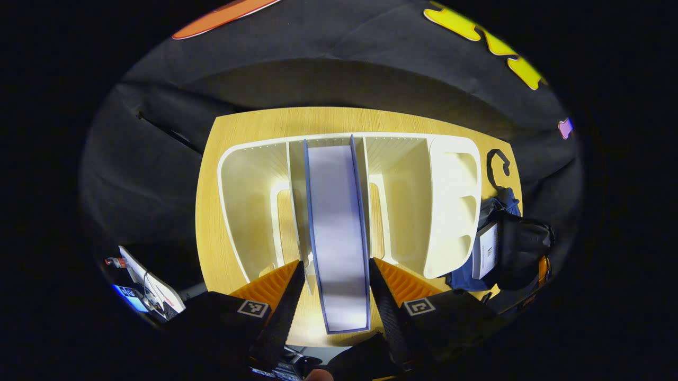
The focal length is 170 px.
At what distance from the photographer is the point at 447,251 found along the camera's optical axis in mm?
170

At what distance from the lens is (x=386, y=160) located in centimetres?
21.7

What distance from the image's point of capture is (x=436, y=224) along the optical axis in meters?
0.158

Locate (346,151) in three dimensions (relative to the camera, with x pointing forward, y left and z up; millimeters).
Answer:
(125, -7, 36)

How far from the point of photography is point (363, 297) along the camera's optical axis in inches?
4.38

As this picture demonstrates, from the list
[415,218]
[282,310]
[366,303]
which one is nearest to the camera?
[282,310]

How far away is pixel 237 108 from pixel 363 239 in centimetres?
43.2

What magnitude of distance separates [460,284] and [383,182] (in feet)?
1.161

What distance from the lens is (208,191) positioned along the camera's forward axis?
0.924 feet

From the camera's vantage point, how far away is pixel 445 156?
0.515 ft

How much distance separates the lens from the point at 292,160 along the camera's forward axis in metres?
0.151

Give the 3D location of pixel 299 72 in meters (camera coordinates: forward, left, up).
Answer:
(0.226, 0.070, 0.247)

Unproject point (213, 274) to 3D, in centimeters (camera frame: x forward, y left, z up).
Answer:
(25.1, 27.7, -20.8)

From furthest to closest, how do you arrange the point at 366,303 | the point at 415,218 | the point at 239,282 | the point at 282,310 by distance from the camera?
1. the point at 239,282
2. the point at 415,218
3. the point at 366,303
4. the point at 282,310

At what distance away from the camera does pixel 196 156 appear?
0.494 meters

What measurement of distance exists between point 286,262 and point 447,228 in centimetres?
26.2

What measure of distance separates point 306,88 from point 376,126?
0.567 feet

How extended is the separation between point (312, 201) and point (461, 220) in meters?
0.182

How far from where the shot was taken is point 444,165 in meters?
0.158

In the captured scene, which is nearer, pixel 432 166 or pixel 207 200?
pixel 432 166

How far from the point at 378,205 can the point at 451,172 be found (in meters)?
0.160

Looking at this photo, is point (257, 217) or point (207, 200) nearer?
point (257, 217)

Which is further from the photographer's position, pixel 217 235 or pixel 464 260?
pixel 217 235
